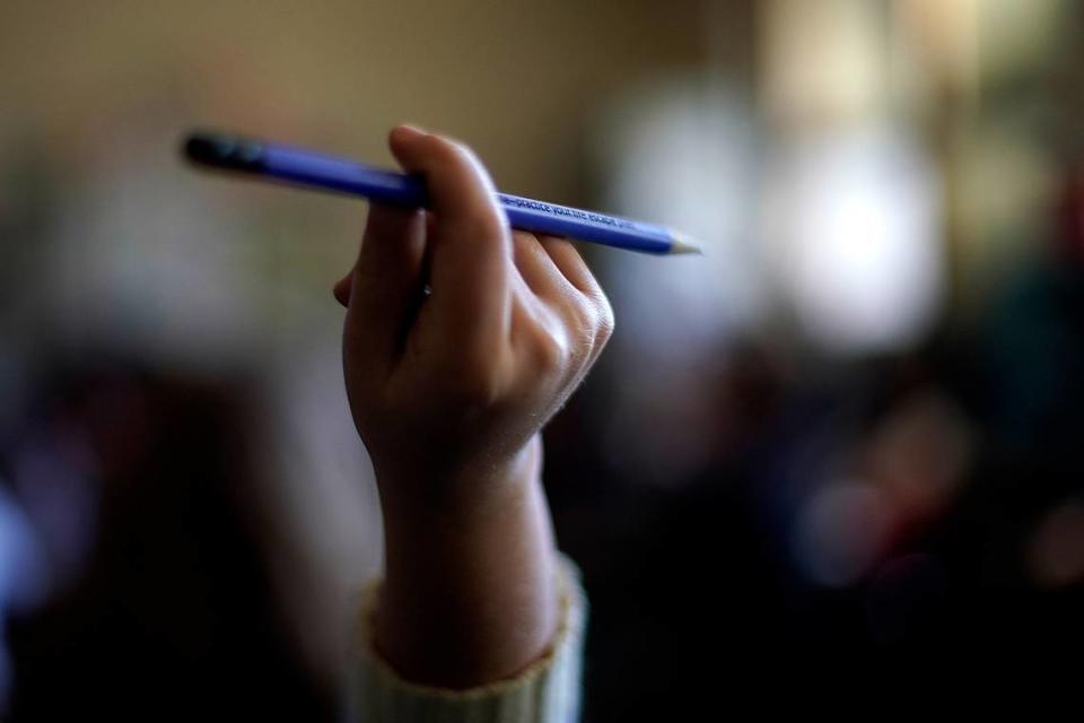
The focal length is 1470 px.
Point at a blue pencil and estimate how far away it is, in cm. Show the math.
Position in the image: (414, 191)
Opposite edges: (184, 146), (699, 250)
Size in the image = √((699 − 184)² + (250 − 146)²) = 525 px
True size ≈ 17.0 cm
Depth = focal length × true size ÷ size in the image = 1470 × 17.0 ÷ 525 = 47.6 cm
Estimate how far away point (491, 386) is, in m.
0.476
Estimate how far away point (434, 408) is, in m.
0.482
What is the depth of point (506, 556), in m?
0.576
